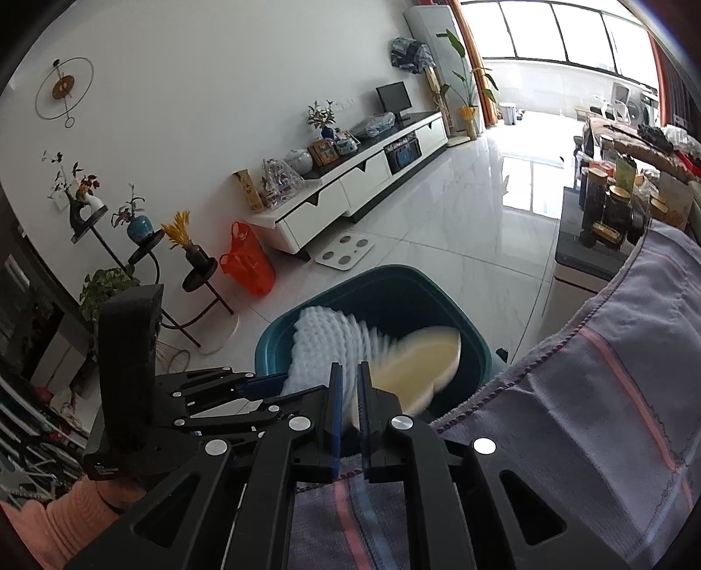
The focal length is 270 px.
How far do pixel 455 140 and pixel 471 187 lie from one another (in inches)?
41.96

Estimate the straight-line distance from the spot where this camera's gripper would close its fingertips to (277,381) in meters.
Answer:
0.100

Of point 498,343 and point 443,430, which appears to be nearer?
point 443,430

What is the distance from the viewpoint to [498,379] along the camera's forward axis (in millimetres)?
121

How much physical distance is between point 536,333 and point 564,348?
0.916 m

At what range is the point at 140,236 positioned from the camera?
0.935 m

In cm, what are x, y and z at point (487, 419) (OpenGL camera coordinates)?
(6.9, -5.7, -10.8)

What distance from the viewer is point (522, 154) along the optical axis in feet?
5.786

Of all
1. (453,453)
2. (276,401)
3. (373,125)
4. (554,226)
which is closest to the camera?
(453,453)

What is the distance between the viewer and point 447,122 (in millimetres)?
2208

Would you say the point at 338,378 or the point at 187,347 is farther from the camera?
the point at 187,347

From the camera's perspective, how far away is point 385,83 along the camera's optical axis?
1840mm

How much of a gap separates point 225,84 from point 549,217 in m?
2.053

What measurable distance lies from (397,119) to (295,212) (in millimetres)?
1444

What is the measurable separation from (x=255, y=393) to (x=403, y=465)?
0.160 m

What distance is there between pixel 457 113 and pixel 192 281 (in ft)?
9.503

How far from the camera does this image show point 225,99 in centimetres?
112.8

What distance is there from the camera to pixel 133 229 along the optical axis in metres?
0.904

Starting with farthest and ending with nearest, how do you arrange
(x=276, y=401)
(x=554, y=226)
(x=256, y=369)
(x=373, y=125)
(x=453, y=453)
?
1. (x=373, y=125)
2. (x=554, y=226)
3. (x=256, y=369)
4. (x=276, y=401)
5. (x=453, y=453)

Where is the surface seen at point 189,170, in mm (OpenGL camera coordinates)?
(-856, 717, -1169)

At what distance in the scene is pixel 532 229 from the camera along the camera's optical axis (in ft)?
3.809

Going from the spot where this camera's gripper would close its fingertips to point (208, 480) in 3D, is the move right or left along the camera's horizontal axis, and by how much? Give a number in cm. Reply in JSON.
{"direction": "left", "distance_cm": 3.7}

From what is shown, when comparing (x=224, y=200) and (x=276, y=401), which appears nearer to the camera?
(x=276, y=401)

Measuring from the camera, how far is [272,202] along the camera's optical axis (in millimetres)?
1436

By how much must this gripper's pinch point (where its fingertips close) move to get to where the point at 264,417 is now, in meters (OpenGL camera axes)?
(-0.048, -0.030, -0.009)

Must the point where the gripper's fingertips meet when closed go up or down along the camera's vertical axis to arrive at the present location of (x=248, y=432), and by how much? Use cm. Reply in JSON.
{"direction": "down", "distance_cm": 3.4}

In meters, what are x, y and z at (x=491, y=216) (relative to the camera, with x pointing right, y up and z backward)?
(0.845, 0.493, -1.342)
